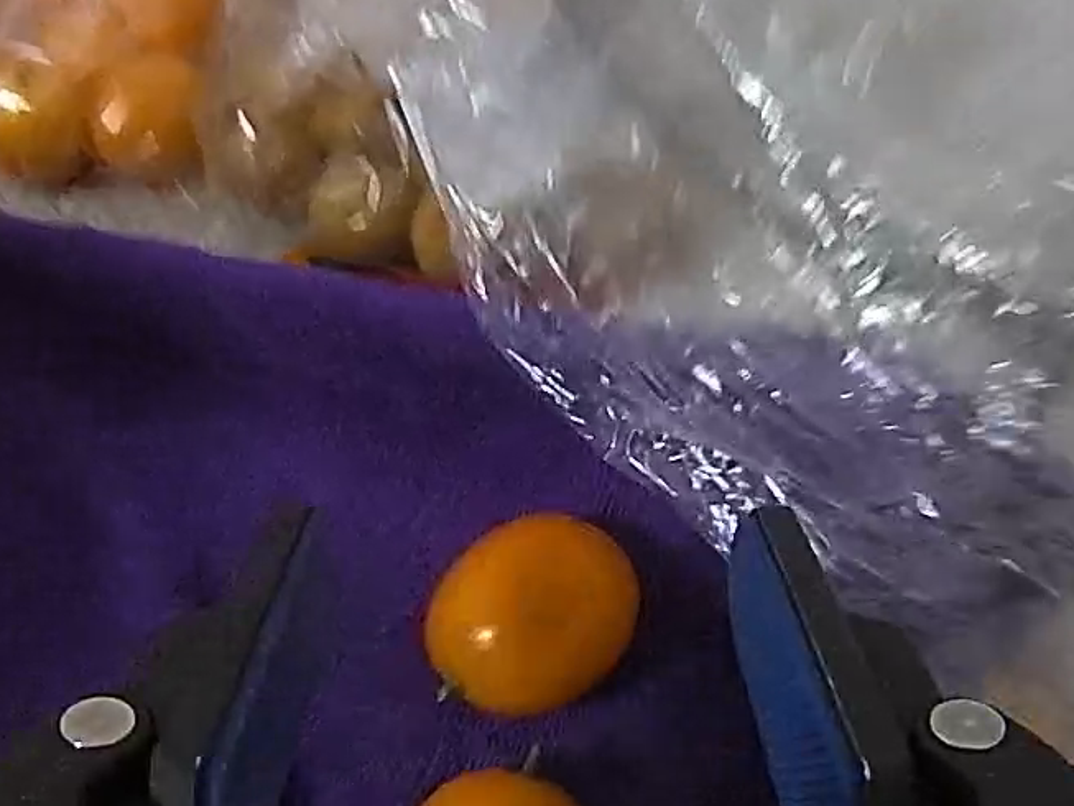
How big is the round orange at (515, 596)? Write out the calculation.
Physical span ≈ 3.0 cm
Opposite edges: (467, 548), (599, 680)
Apparent span = √((599 − 467)² + (680 − 548)²) = 187 px
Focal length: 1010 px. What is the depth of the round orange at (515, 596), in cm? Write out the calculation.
Distance = focal length × physical span / apparent span = 1010 × 3.0 / 187 = 16.2 cm
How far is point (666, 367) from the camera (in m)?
0.168
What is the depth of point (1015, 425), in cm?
15.0
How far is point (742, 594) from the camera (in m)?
0.106
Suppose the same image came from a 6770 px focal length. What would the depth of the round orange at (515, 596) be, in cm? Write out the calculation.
Distance = focal length × physical span / apparent span = 6770 × 3.0 / 187 = 108.6 cm
